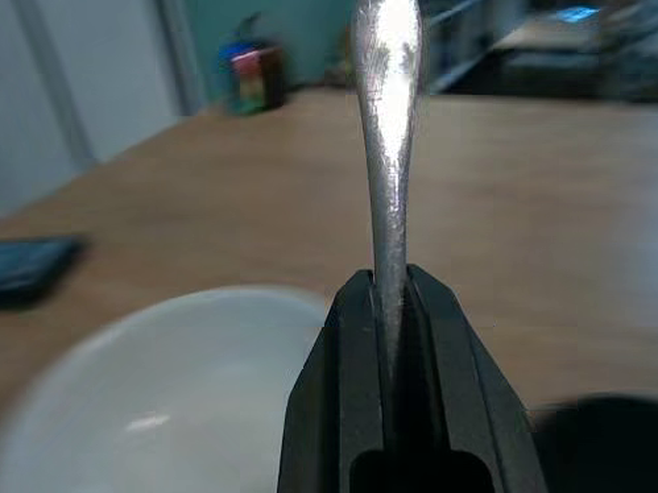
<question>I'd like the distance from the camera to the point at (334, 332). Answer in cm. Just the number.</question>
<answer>8.3</answer>
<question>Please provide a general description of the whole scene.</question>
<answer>A dark gripper holds a shiny metal utensil upright above a brown tabletop. A round white dish is at the lower left, with a dark, flat object beyond it at the left edge. The background is blurred and includes a small, colourful item near the far side of the table.</answer>
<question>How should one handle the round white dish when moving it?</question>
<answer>Hold the rim gently and keep it level.</answer>
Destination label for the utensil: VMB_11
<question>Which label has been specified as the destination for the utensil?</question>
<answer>The specified destination label is VMB_11.</answer>
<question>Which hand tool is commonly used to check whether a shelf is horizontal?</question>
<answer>A spirit level is commonly used for this purpose.</answer>
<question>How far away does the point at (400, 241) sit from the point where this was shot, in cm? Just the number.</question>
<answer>10.1</answer>
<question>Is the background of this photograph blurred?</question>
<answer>Yes, the background is blurred.</answer>
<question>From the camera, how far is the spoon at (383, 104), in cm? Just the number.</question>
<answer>10.8</answer>
